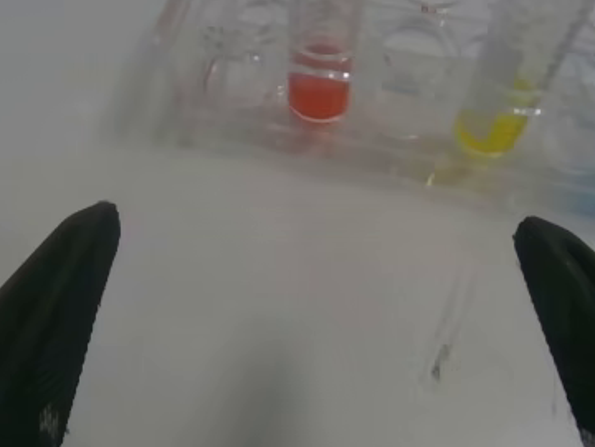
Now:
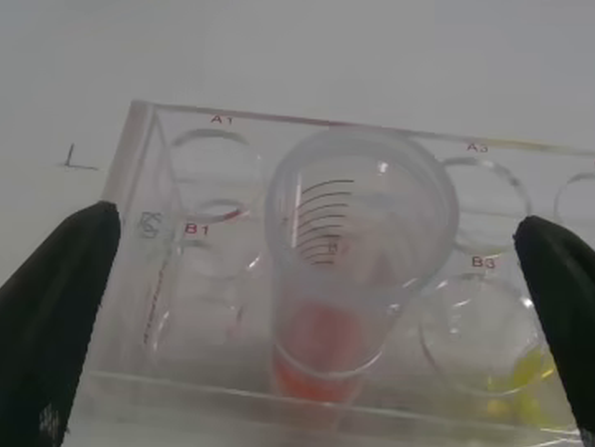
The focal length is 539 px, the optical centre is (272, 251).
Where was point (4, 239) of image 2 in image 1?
[106, 30]
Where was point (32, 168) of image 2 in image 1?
out of view
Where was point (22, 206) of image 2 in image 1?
[120, 10]
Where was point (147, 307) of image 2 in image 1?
[206, 76]
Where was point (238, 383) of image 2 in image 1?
[266, 124]
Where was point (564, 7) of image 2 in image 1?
out of view
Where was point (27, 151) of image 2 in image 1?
out of view
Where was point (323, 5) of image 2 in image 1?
out of view
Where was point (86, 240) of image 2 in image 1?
on the gripper
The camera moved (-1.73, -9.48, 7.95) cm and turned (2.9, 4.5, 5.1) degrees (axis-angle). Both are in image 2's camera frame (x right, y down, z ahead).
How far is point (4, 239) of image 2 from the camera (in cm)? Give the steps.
Match in image 1: (106, 30)
Lens distortion: small
Corrected for the turn = (106, 30) rotated by (-2.9, -4.5, -5.1) degrees = (44, 73)
Parallax in y = 73 - 239 = -166 px
Pixels from centre = 73 - 251 = -178 px
Depth = (focal length · move down - pixels from centre · move ahead) / parallax = (539 · (-9.48) - (-178) · 7.95) / (-166) = (-5109.72 - (-1415.1)) / (-166) = -3694.62 / (-166) = 22.3 cm
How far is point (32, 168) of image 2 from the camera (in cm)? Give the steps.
Match in image 1: out of view, so can't triangulate
Depth by eye ≈ 23.7 cm
